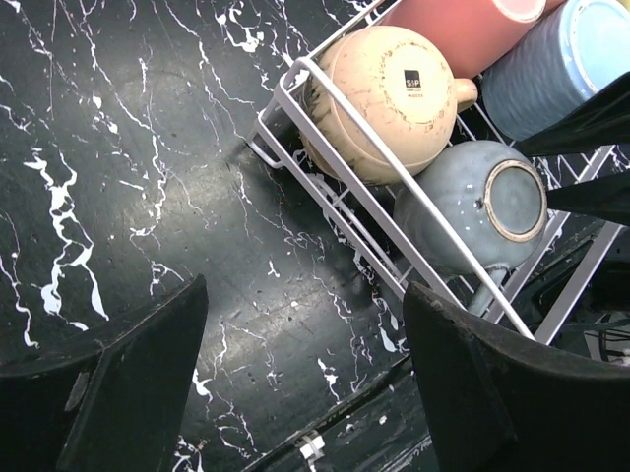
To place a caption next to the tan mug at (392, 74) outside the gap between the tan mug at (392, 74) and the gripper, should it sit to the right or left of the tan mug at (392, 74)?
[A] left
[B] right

B

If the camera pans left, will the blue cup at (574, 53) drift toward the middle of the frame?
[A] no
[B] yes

A

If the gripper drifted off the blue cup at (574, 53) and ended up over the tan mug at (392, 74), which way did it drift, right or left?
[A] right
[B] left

B

